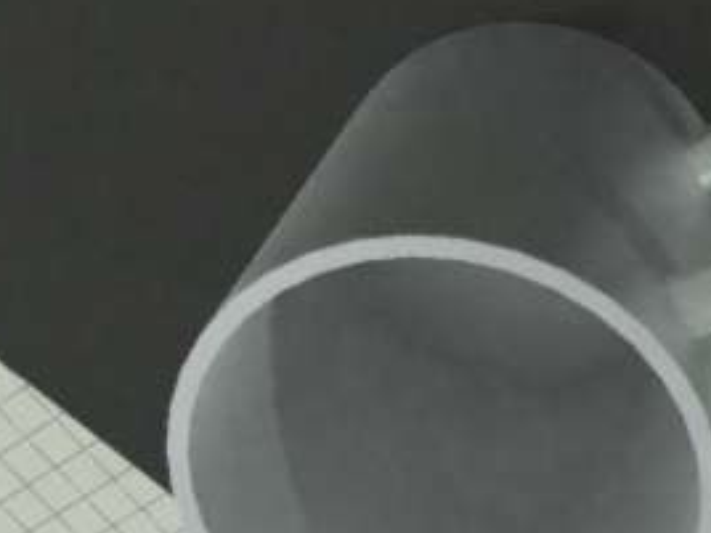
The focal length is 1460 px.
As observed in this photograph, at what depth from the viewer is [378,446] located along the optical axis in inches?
10.76

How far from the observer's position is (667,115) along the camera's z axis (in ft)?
0.846

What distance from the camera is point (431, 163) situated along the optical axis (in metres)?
0.215

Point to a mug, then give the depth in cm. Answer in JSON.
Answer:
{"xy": [484, 396], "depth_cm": 30.1}

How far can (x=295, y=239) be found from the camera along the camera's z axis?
20.6 centimetres

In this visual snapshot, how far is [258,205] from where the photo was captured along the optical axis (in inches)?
12.05

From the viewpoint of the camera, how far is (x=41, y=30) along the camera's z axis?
11.84 inches

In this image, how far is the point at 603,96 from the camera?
9.73 inches
